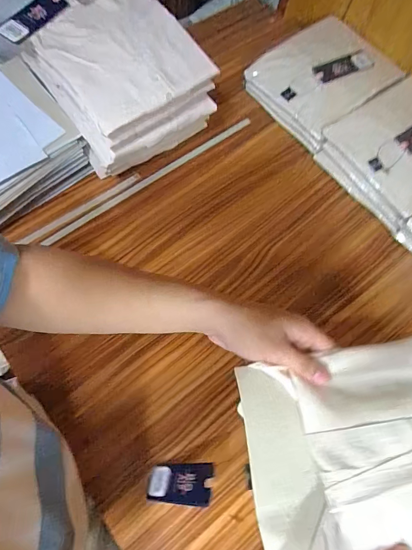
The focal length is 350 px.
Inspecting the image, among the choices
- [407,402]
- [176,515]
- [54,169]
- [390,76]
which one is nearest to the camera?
[407,402]

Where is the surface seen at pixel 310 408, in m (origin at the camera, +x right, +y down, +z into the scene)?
(0.100, 0.131, 0.340)

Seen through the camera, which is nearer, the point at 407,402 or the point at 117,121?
the point at 407,402

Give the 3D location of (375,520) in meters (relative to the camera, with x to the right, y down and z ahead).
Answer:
(0.141, 0.206, 0.292)

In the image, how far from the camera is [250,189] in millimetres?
676

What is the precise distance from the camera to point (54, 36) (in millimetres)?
523

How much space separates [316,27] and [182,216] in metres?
0.493

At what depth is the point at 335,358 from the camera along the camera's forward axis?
1.190ft

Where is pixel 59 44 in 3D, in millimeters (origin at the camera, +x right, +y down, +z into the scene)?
(-220, -341, 519)

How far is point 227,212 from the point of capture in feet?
2.139

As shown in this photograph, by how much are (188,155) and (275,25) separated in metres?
0.412

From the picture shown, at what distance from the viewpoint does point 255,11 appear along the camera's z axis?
2.785 ft

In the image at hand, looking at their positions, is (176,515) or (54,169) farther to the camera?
(54,169)

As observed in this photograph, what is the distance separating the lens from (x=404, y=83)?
0.711 metres

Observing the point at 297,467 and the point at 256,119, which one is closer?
the point at 297,467

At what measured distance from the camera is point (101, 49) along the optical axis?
518mm

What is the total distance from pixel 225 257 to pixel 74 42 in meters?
0.401

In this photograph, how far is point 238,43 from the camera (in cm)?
80.3

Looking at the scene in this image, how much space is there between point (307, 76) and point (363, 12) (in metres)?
0.190

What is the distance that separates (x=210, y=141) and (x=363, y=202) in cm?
31.9

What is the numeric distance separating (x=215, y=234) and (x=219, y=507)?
42.4 centimetres

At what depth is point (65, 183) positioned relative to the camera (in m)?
0.613

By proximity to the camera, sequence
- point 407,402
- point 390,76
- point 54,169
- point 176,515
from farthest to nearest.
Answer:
point 390,76
point 54,169
point 176,515
point 407,402
